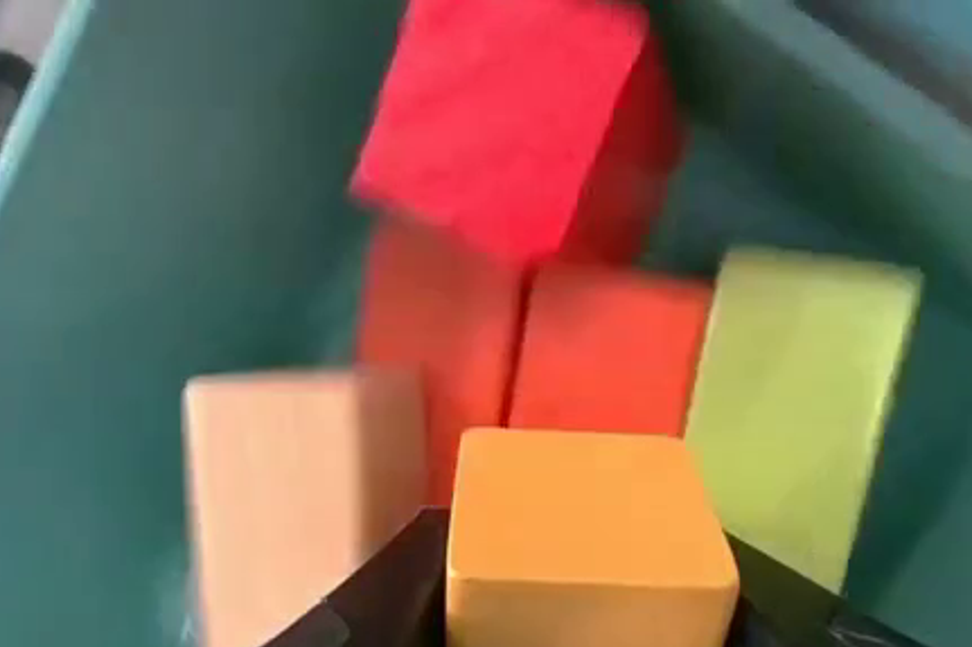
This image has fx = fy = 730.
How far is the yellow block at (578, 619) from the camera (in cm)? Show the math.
Real span ~ 2.8 cm
Edge pixels: (447, 619), (729, 619)
Apparent span = 729 - 447 = 282 px
Depth = focal length * real span / apparent span = 730 * 2.8 / 282 = 7.2 cm
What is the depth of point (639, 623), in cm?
7.1
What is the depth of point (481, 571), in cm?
7.0
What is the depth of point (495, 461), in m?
0.09
